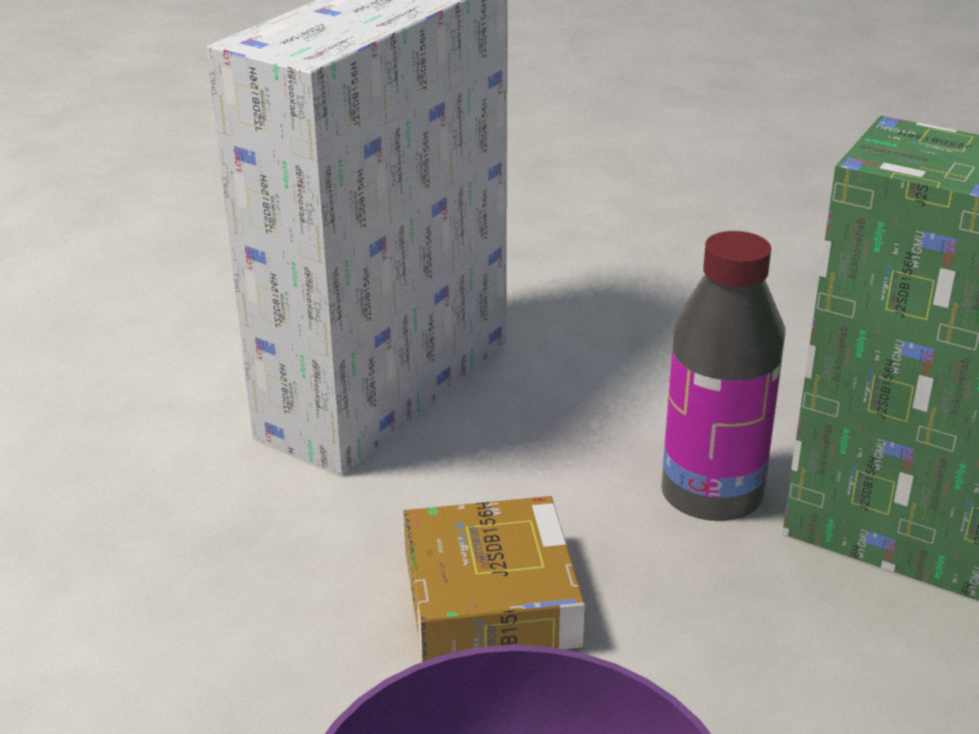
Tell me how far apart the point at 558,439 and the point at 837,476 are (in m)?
0.161

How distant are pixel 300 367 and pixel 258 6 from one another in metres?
0.762

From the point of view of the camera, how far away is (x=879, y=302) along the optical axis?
23.15 inches

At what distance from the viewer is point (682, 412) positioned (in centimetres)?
66.2

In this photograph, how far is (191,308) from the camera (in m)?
0.862

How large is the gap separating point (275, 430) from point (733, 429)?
241 millimetres

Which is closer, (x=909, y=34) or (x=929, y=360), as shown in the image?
(x=929, y=360)

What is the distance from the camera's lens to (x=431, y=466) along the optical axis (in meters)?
0.723

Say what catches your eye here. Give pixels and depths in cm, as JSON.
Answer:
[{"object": "bottle", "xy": [724, 383], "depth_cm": 64.1}]

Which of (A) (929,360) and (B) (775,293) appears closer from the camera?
(A) (929,360)

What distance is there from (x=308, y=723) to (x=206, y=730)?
1.66 inches

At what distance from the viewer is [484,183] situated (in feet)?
2.453

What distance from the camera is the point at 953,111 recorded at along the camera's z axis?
1125 millimetres

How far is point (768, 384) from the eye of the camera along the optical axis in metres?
0.648

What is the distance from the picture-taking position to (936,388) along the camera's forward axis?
0.594m

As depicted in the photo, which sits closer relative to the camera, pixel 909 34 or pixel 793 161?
pixel 793 161

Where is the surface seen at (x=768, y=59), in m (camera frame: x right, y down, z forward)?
(0.248, -0.273, 1.226)

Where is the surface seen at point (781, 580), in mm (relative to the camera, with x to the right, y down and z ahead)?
(137, 100, 648)
